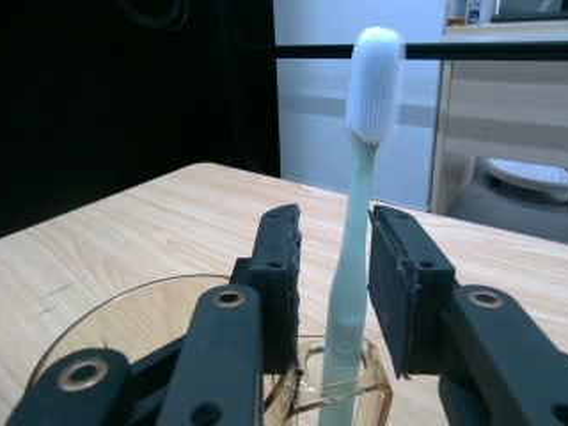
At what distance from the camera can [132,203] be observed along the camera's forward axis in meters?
0.476

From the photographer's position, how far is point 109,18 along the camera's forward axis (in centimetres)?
122.2

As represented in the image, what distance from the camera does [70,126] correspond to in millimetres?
1224

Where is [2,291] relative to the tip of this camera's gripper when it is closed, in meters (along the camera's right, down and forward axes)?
(-0.247, 0.059, 0.217)

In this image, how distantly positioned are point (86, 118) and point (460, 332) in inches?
54.94

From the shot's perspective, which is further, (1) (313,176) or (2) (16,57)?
(1) (313,176)

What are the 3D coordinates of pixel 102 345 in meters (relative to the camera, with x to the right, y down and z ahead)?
(-0.064, 0.047, 0.139)

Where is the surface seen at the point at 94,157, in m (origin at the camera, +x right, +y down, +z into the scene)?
(-0.626, -0.186, 1.306)

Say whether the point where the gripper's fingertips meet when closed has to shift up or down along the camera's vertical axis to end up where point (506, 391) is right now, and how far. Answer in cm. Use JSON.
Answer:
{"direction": "down", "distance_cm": 1.8}

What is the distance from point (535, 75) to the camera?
3.635ft

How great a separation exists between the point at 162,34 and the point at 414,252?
1.490 metres

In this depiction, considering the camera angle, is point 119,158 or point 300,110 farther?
point 300,110

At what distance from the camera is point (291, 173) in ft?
5.832

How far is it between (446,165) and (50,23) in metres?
1.362

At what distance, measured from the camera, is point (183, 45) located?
4.654ft

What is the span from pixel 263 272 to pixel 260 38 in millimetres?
1519

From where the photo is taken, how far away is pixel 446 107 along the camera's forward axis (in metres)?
1.285

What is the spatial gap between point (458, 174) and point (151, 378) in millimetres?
1752

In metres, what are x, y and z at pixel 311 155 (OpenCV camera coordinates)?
(0.122, -0.250, 1.673)

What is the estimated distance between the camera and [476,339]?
0.060 metres

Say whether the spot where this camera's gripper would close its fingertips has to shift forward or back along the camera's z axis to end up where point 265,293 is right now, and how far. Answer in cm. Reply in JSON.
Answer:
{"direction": "back", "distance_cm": 3.4}

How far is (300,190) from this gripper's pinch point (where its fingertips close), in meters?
0.365

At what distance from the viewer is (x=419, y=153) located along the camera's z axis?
1393 mm

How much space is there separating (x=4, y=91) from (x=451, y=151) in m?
1.390

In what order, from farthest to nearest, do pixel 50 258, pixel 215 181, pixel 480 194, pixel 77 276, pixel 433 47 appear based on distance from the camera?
pixel 480 194, pixel 433 47, pixel 215 181, pixel 50 258, pixel 77 276

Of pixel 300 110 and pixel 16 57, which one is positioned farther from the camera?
pixel 300 110

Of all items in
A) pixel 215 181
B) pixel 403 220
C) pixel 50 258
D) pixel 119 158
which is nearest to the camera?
pixel 403 220
